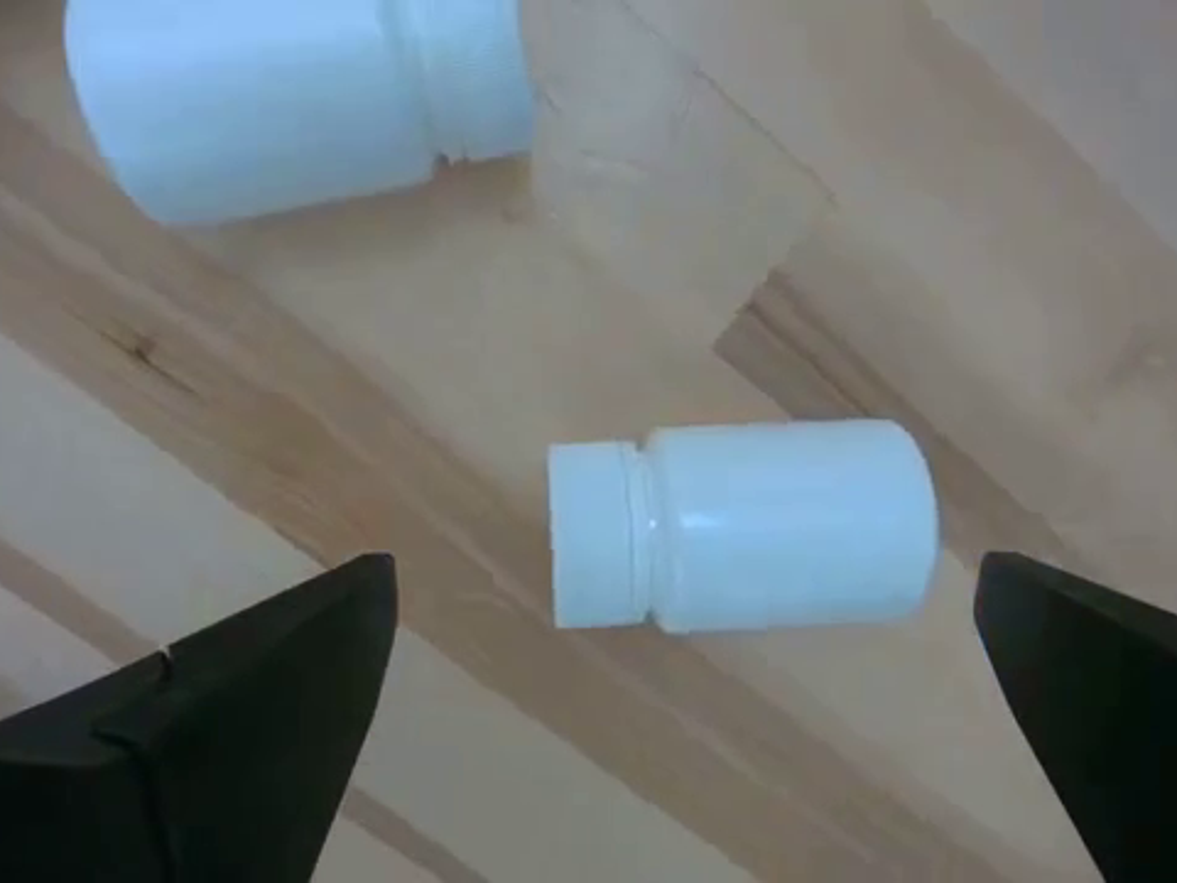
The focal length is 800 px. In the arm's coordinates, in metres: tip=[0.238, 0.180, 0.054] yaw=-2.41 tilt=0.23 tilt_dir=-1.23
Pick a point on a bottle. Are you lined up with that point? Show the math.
Bottle: pixel (744, 526)
Spot straight below the gripper: (659, 524)
Gap right in the image ≈ 0.015 m
Gap up in the image ≈ 0.000 m
Image right, in the arm's axes = (cos(yaw), sin(yaw)) = (cos(-2.41), sin(-2.41)) = (-0.744, -0.668)
Image up, in the arm's axes = (-sin(yaw), cos(yaw)) = (0.668, -0.744)
Move = gap right · image right + gap up · image up = 0.015 · (-0.744, -0.668) + 0.000 · (0.668, -0.744) = (-0.011, -0.010) m
Goal = tip + move = (0.238, 0.180) + (-0.011, -0.010) = (0.227, 0.170) m
Length of the move = √((-0.011)² + (-0.010)²) = 0.015 m
Lined up (within 0.02 m)? 0.015 < 0.02, so yes
